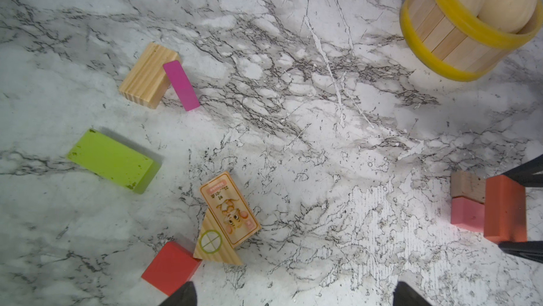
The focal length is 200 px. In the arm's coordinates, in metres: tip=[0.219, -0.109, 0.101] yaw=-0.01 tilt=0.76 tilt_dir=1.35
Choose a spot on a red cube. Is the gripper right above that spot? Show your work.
Red cube: at (173, 266)
Spot straight below the gripper: (270, 267)
Offset right in the image ≈ -0.080 m
Offset up in the image ≈ 0.004 m
Image right, in the arm's axes = (cos(yaw), sin(yaw)) = (cos(-0.01), sin(-0.01)) = (1.000, -0.010)
Image up, in the arm's axes = (-sin(yaw), cos(yaw)) = (0.010, 1.000)
Move = offset right · image right + offset up · image up = -0.080 · (1.000, -0.010) + 0.004 · (0.010, 1.000) = (-0.080, 0.005) m
New position = tip + move = (0.219, -0.109) + (-0.080, 0.005) = (0.139, -0.104) m
Distance to move = √((-0.080)² + 0.005²) = 0.080 m
Lined up (within 0.02 m)? 0.080 ≥ 0.02, so no
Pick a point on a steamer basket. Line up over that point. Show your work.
Steamer basket: at (452, 42)
Spot straight below the gripper: (270, 267)
Offset right in the image ≈ 0.221 m
Offset up in the image ≈ 0.248 m
Image right, in the arm's axes = (cos(yaw), sin(yaw)) = (cos(-0.01), sin(-0.01)) = (1.000, -0.010)
Image up, in the arm's axes = (-sin(yaw), cos(yaw)) = (0.010, 1.000)
Move = offset right · image right + offset up · image up = 0.221 · (1.000, -0.010) + 0.248 · (0.010, 1.000) = (0.223, 0.246) m
New position = tip + move = (0.219, -0.109) + (0.223, 0.246) = (0.442, 0.137) m
Distance to move = √(0.223² + 0.246²) = 0.332 m
Lined up before the move (within 0.02 m)? 0.332 ≥ 0.02, so no
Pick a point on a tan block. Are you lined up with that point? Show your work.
Tan block: at (466, 184)
Spot straight below the gripper: (270, 267)
Offset right in the image ≈ 0.224 m
Offset up in the image ≈ 0.079 m
Image right, in the arm's axes = (cos(yaw), sin(yaw)) = (cos(-0.01), sin(-0.01)) = (1.000, -0.010)
Image up, in the arm's axes = (-sin(yaw), cos(yaw)) = (0.010, 1.000)
Move = offset right · image right + offset up · image up = 0.224 · (1.000, -0.010) + 0.079 · (0.010, 1.000) = (0.225, 0.077) m
New position = tip + move = (0.219, -0.109) + (0.225, 0.077) = (0.444, -0.032) m
Distance to move = √(0.225² + 0.077²) = 0.238 m
Lined up (within 0.02 m)? 0.238 ≥ 0.02, so no
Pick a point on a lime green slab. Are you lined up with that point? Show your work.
Lime green slab: at (113, 161)
Spot straight below the gripper: (270, 267)
Offset right in the image ≈ -0.138 m
Offset up in the image ≈ 0.085 m
Image right, in the arm's axes = (cos(yaw), sin(yaw)) = (cos(-0.01), sin(-0.01)) = (1.000, -0.010)
Image up, in the arm's axes = (-sin(yaw), cos(yaw)) = (0.010, 1.000)
Move = offset right · image right + offset up · image up = -0.138 · (1.000, -0.010) + 0.085 · (0.010, 1.000) = (-0.137, 0.086) m
New position = tip + move = (0.219, -0.109) + (-0.137, 0.086) = (0.082, -0.023) m
Distance to move = √((-0.137)² + 0.086²) = 0.162 m
Lined up (within 0.02 m)? 0.162 ≥ 0.02, so no
